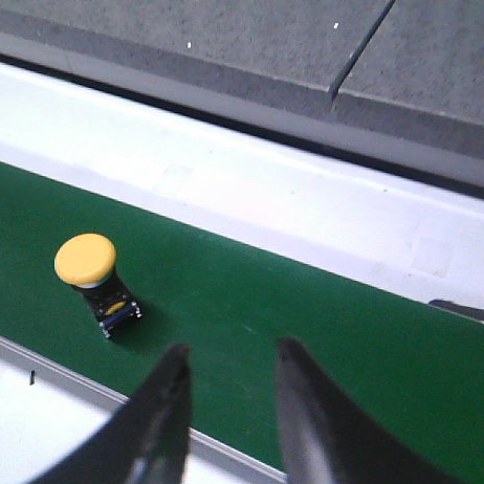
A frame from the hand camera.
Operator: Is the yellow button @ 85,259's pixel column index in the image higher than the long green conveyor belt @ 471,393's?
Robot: no
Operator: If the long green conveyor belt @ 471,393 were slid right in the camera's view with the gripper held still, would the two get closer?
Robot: no
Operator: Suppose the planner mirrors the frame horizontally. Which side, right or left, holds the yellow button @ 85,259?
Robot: right
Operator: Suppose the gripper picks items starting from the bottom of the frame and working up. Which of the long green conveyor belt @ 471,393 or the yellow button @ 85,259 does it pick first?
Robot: the long green conveyor belt
